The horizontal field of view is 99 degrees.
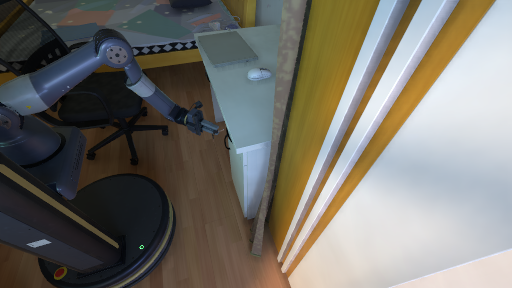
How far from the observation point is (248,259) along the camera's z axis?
1225 millimetres

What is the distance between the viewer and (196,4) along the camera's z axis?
2.252 meters

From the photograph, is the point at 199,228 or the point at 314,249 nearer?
the point at 314,249

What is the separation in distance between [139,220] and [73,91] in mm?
734

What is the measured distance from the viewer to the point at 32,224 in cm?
59.6

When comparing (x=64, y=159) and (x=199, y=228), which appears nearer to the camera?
(x=64, y=159)

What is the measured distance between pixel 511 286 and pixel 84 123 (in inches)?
73.12

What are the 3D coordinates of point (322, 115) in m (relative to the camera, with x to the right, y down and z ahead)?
(0.150, -0.064, 0.493)

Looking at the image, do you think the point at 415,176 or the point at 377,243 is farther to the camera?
the point at 377,243

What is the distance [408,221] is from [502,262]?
1.433 ft

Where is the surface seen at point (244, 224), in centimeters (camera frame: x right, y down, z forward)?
(-7.1, 49.8, 135.3)

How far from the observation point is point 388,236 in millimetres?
380

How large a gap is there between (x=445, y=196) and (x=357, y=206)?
18.7cm

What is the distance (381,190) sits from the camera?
1.217 feet

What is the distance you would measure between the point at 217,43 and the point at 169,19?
1.227 metres

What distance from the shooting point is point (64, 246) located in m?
0.720

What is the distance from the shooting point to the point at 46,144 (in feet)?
2.319

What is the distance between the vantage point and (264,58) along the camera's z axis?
1203mm

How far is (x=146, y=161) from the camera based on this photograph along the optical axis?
1.640 metres

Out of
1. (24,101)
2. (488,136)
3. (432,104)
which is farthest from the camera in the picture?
(24,101)

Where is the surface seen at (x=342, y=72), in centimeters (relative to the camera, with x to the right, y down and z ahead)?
(15.8, -13.0, 39.8)

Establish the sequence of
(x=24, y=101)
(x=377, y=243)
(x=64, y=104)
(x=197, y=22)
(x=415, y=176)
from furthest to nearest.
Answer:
1. (x=197, y=22)
2. (x=64, y=104)
3. (x=24, y=101)
4. (x=377, y=243)
5. (x=415, y=176)

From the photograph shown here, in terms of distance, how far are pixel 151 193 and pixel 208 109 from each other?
3.439 ft
